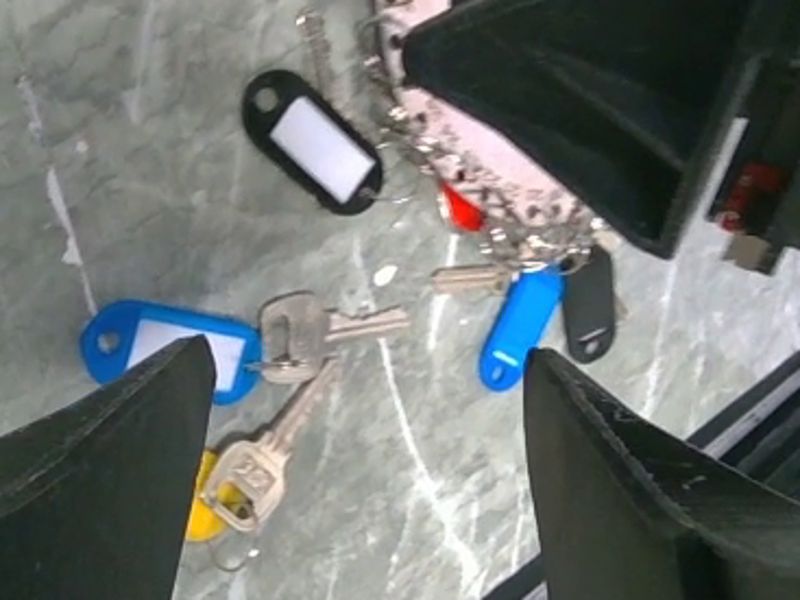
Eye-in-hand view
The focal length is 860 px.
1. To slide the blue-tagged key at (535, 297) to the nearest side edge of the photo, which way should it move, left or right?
Right.
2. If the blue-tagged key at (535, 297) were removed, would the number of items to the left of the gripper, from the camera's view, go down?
No.
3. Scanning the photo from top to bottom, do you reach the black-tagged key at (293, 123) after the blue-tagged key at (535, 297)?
No.
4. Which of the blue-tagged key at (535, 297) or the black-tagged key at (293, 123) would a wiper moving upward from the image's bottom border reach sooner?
The blue-tagged key.
